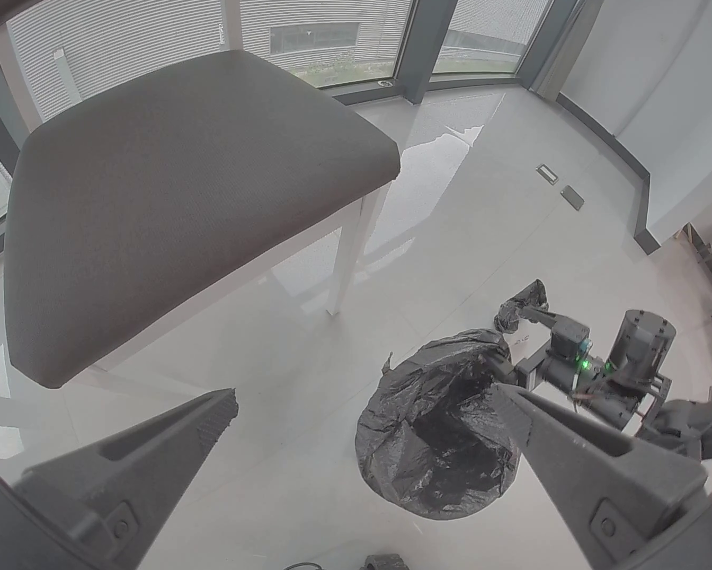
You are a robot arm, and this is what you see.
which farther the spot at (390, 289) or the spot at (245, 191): the spot at (390, 289)
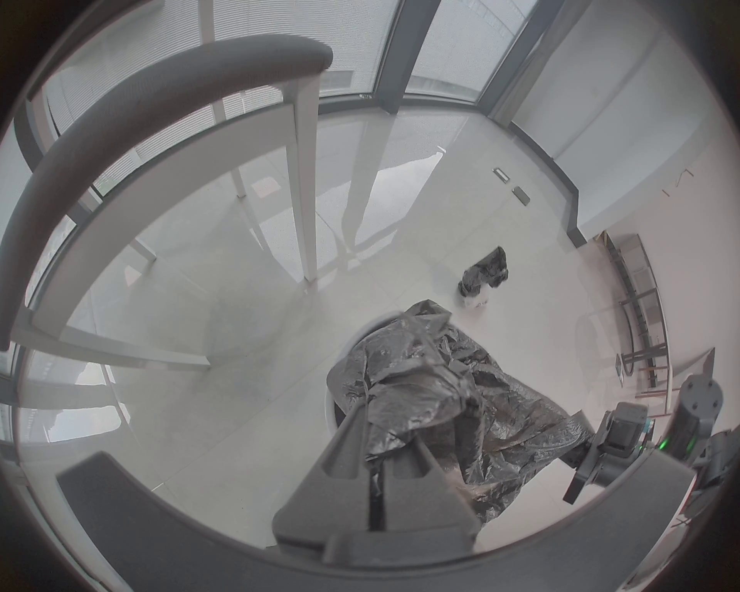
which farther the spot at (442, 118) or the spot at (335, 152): the spot at (442, 118)
